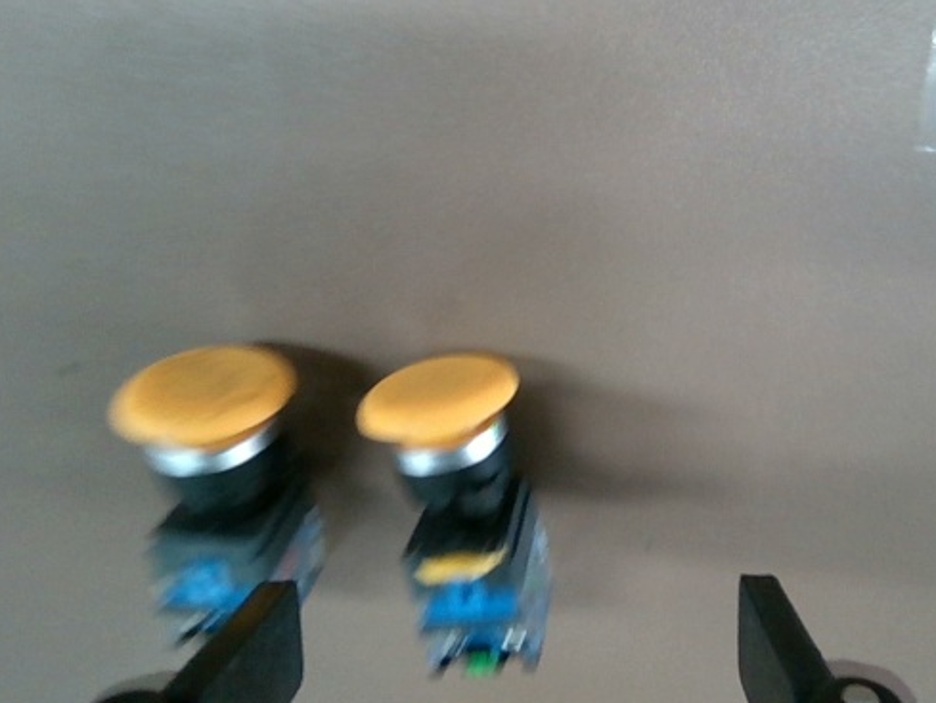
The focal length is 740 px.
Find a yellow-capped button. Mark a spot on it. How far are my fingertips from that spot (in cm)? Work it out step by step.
Where the fingertips would meet: pixel (524, 593), depth ≈ 16.4 cm
Yellow-capped button: pixel (205, 399), depth ≈ 17.9 cm
Forward = object depth − fingertip depth = 17.9 − 16.4 = 1.5 cm
Right of the fingertips ≈ -7.8 cm
Down from the fingertips ≈ -4.1 cm
Total distance = √(forward² + right² + down²) = √(1.5² + (-7.8)² + (-4.1)²) = 8.9 cm
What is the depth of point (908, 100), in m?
0.173
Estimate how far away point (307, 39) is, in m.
0.177
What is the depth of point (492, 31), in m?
0.174
